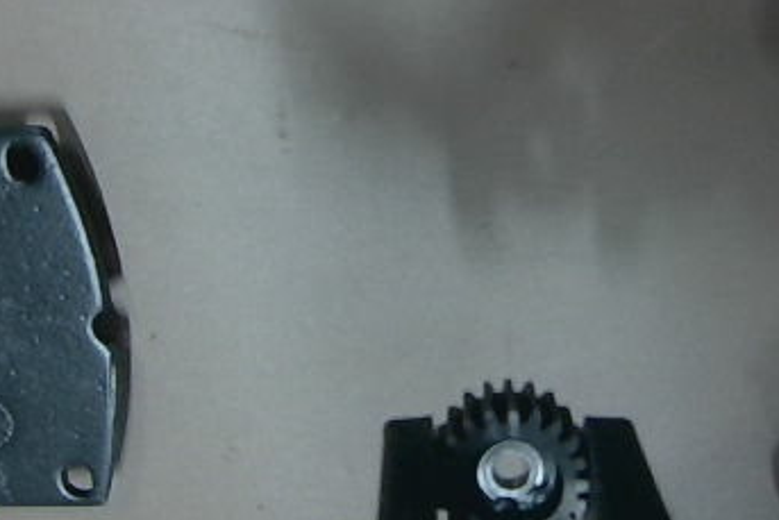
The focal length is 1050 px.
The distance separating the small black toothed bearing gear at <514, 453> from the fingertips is 1.6 cm.
